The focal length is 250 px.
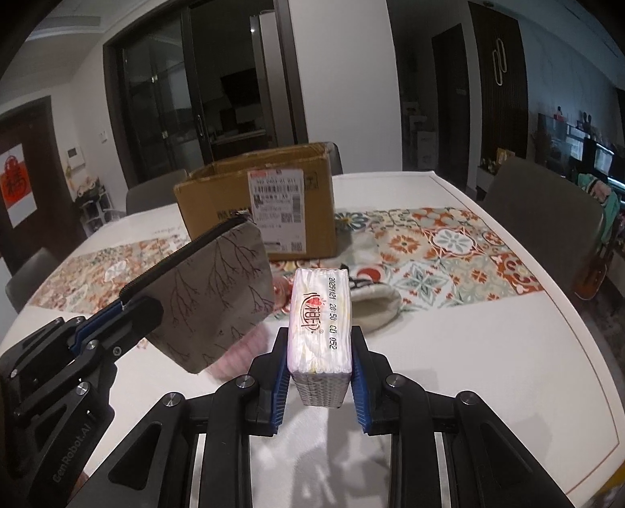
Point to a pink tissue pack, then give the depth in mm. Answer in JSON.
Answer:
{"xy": [320, 329], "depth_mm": 93}

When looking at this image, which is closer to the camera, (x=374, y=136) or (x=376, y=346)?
(x=376, y=346)

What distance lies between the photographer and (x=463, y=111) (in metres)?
2.154

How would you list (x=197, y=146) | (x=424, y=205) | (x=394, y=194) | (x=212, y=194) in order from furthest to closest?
(x=197, y=146) > (x=394, y=194) > (x=424, y=205) > (x=212, y=194)

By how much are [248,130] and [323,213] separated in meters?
3.737

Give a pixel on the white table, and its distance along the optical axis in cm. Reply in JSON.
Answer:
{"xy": [497, 354], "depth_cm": 19.1}

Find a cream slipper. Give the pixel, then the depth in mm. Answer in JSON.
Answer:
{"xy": [376, 309], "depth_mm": 253}

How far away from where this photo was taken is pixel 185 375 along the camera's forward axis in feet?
0.743

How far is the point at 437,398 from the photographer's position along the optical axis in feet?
0.212

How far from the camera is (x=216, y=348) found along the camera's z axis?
0.160 m

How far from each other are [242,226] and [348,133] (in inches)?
58.27

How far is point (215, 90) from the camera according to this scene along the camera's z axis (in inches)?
116.72

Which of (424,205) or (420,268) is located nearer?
(420,268)

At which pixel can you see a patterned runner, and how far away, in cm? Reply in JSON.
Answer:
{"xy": [448, 249], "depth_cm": 35.7}

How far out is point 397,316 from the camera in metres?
0.263

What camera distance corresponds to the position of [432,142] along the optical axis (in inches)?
118.84

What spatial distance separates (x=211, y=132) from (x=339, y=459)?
4233 mm

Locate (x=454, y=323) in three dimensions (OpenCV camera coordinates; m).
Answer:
(0.160, 0.076, 0.239)

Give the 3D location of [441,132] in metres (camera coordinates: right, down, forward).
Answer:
(1.802, -1.753, 2.879)

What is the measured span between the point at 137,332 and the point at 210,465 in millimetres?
88

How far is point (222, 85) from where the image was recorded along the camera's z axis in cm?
291.8
